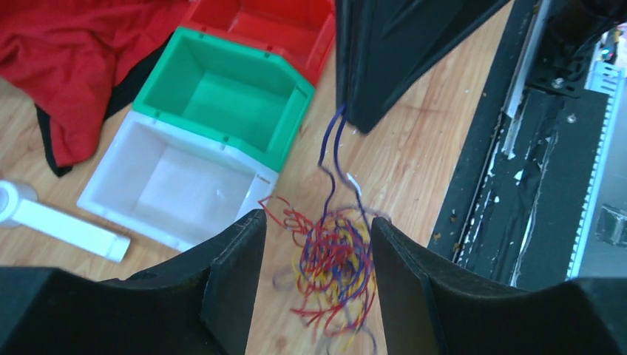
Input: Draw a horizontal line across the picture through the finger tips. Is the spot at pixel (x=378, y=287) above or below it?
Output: Below
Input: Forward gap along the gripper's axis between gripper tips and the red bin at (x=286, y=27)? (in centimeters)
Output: 39.6 centimeters
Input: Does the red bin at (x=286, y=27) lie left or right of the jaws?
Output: Left
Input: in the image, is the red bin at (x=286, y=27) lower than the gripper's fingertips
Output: No
